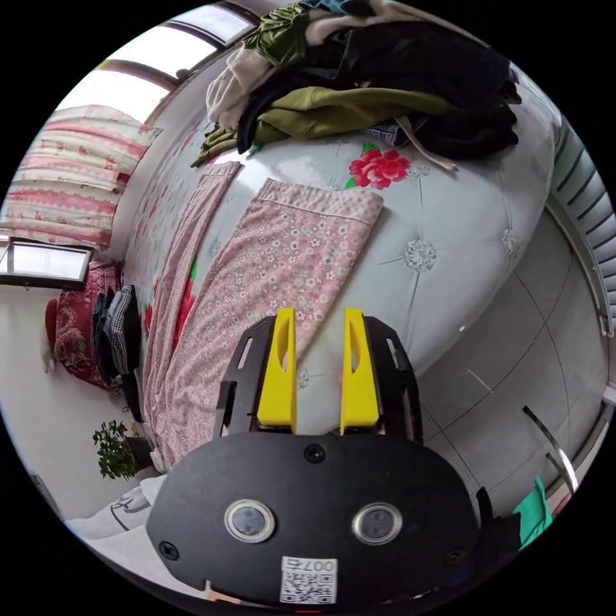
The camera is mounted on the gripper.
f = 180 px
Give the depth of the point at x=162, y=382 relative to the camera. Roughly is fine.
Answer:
Estimated at 40cm.
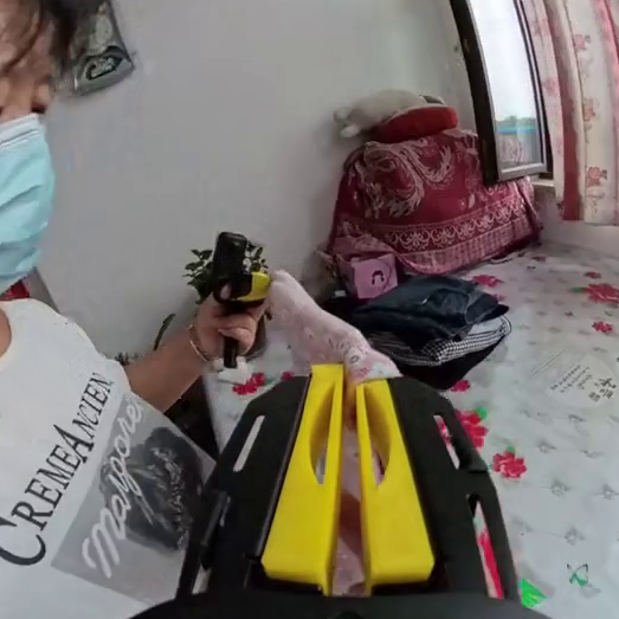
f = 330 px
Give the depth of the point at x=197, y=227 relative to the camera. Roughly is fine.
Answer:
Estimated at 150cm.
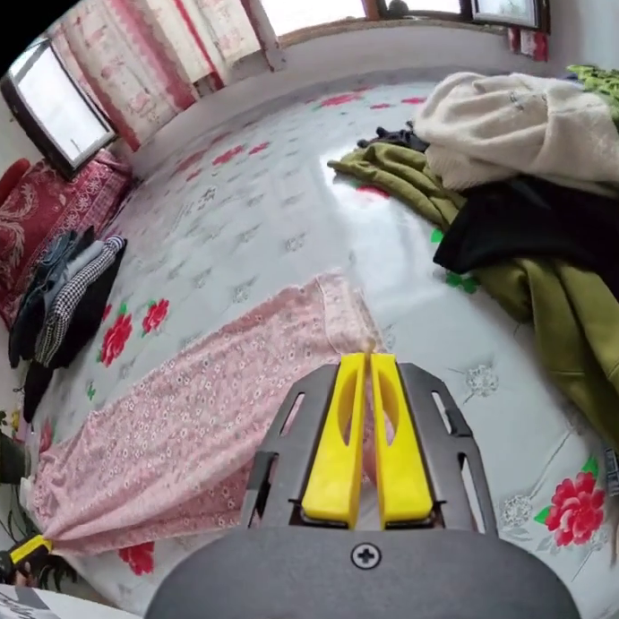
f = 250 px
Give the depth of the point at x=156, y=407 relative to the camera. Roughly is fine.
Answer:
Estimated at 32cm.
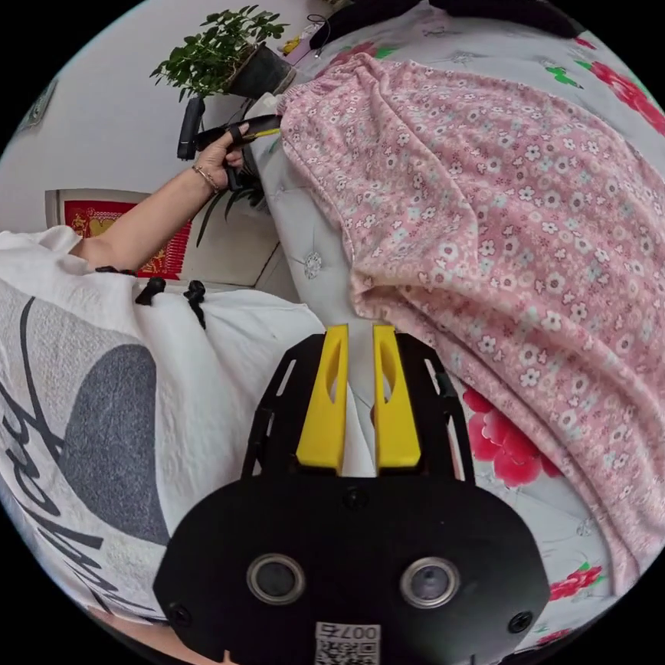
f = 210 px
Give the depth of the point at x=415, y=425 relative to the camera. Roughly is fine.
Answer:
Estimated at 7cm.
